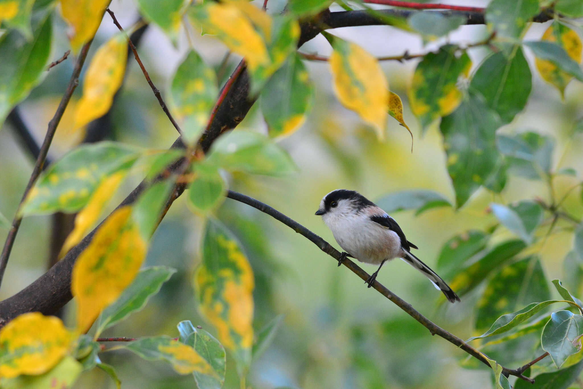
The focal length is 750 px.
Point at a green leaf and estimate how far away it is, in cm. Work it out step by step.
Pixel: (226, 291)
Edge pixels: (212, 219), (241, 374)
Size in the image = sqrt((241 - 212)**2 + (374 - 219)**2) = 158 px
Real size ~ 8.2 cm
Distance from the camera = focal length * real size / size in the image = 750 * 8.2 / 158 = 38.9 cm
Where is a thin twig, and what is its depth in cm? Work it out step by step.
Pixel: (364, 277)
Edge pixels: (229, 191), (532, 382)
Size in the image = sqrt((532 - 229)**2 + (382 - 191)**2) = 358 px
Real size ~ 26.5 cm
Distance from the camera = focal length * real size / size in the image = 750 * 26.5 / 358 = 55.5 cm
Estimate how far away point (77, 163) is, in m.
0.377
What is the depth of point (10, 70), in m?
0.406
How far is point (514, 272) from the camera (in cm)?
72.9
